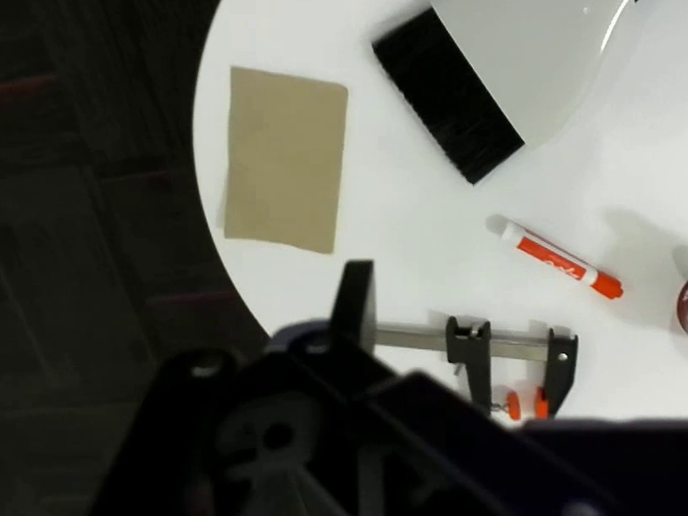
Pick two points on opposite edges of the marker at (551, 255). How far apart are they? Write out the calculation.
Physical size ≈ 13.8 cm
Endpoints: (488, 220), (622, 294)
Apparent size = sqrt((622 - 488)^2 + (294 - 220)^2) = 153 px
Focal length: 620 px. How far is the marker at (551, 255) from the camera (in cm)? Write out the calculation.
Distance from the camera = focal length * physical size / apparent size = 620 * 13.8 / 153 = 55.9 cm
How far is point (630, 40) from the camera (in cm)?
48.2
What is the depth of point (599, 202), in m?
0.538
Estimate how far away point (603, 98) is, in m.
0.503
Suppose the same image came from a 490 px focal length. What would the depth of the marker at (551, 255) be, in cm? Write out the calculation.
Distance from the camera = focal length * physical size / apparent size = 490 * 13.8 / 153 = 44.2 cm
